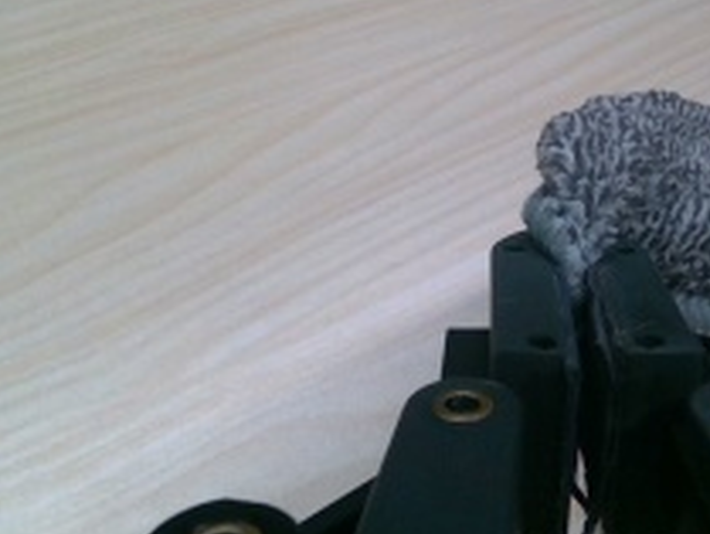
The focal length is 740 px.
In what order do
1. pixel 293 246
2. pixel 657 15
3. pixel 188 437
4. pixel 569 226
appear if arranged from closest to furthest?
pixel 569 226 < pixel 188 437 < pixel 293 246 < pixel 657 15

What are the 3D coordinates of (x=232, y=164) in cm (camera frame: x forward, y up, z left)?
(25.5, 3.4, 3.9)

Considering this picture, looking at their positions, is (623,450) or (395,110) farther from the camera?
(395,110)

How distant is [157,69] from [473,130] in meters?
0.117

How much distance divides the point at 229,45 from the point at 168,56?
0.073 ft

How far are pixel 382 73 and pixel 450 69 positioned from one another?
0.087ft

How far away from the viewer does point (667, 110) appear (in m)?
0.128

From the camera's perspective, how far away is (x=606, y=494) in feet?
0.252

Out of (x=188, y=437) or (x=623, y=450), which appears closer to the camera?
(x=623, y=450)

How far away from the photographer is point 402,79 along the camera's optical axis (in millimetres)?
282

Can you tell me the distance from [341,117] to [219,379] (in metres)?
0.109

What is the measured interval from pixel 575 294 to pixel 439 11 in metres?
0.243

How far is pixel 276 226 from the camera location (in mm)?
238

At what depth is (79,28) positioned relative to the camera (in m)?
0.300

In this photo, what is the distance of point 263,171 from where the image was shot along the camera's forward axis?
0.829ft

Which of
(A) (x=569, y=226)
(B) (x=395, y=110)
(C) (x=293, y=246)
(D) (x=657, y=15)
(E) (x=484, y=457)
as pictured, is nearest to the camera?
(E) (x=484, y=457)

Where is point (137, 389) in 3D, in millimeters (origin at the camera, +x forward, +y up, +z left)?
(205, -32, 54)

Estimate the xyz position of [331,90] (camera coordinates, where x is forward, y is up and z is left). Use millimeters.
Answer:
(279, 65, 8)

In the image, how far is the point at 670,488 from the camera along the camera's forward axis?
7.4 centimetres

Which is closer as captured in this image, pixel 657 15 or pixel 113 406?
pixel 113 406

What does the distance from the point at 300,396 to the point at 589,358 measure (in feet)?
0.411

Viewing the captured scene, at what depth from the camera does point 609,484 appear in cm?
7.6

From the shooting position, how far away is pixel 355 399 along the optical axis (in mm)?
201
